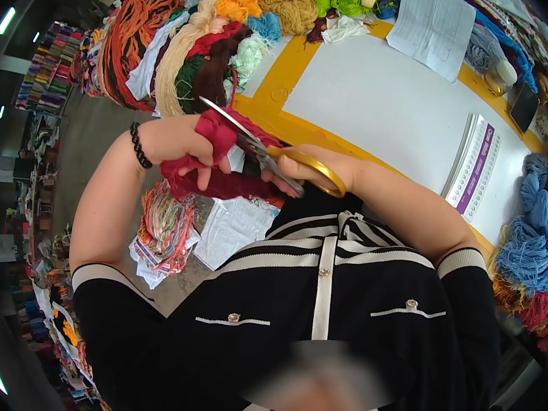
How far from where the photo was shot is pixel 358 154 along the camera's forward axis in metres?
0.409

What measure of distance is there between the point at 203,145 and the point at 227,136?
0.033 metres

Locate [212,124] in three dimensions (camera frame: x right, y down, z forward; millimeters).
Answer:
(-74, -98, 243)

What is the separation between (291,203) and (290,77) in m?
0.324

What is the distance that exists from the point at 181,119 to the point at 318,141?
0.289 metres

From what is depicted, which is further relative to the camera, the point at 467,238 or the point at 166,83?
the point at 166,83

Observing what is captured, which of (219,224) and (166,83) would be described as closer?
(166,83)

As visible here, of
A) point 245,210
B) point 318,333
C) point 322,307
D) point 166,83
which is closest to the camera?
point 318,333

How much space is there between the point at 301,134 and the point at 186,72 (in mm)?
356

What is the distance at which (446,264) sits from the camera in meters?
0.207

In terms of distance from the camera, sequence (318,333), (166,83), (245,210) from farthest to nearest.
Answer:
(245,210) → (166,83) → (318,333)

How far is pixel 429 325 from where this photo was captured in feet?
0.453

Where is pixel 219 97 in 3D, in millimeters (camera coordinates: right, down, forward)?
(-138, -272, 485)

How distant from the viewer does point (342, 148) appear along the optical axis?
418 millimetres

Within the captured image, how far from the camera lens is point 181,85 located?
478 millimetres

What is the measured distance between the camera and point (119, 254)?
25.1 centimetres

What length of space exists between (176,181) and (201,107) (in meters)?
0.327

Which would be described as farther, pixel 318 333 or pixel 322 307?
pixel 322 307

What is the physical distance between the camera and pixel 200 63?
45.4 cm

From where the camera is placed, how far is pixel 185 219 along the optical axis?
1.288 metres

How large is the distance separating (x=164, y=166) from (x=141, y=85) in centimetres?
63.6

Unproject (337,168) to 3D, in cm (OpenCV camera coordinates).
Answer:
(8.3, -4.8, 27.1)

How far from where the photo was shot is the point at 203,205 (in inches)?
51.20
